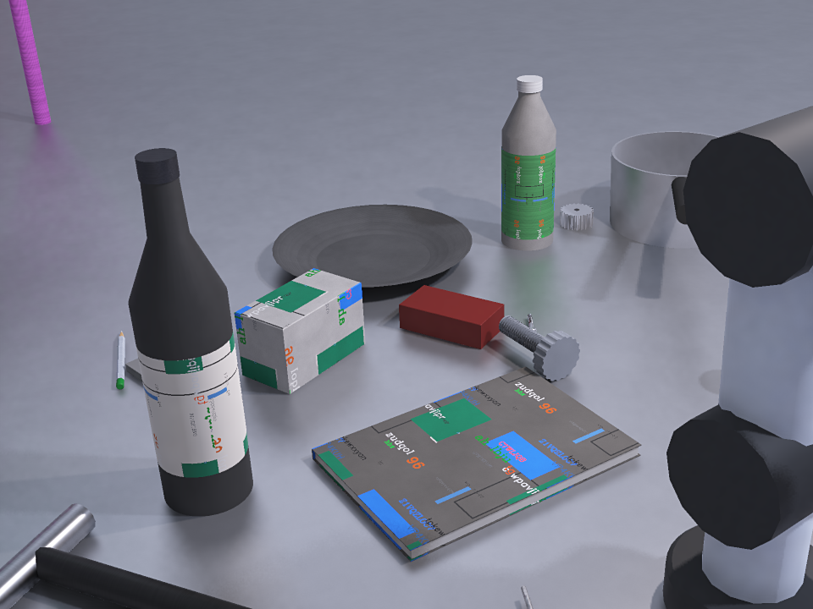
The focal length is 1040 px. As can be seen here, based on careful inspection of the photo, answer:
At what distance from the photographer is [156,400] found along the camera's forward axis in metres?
0.814

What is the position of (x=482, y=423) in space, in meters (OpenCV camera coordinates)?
(0.069, 0.108, 0.942)

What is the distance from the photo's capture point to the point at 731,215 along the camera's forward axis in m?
0.586

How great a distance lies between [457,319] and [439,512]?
11.52 inches

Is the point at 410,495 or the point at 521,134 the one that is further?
the point at 521,134

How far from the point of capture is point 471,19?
244.9 cm

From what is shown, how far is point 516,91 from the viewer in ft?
6.265

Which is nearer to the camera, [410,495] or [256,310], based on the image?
[410,495]

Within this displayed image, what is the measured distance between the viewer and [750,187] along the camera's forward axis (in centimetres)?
57.0

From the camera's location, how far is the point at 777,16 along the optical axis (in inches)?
92.71

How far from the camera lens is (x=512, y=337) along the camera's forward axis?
3.473 ft

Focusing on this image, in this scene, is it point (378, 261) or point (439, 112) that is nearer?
point (378, 261)

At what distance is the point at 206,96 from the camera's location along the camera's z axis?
196.7cm

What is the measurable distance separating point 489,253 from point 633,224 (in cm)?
18.4

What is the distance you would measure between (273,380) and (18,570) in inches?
12.71

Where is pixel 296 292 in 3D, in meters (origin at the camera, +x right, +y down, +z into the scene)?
(-0.111, -0.012, 1.054)

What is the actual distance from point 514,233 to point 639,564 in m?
0.579
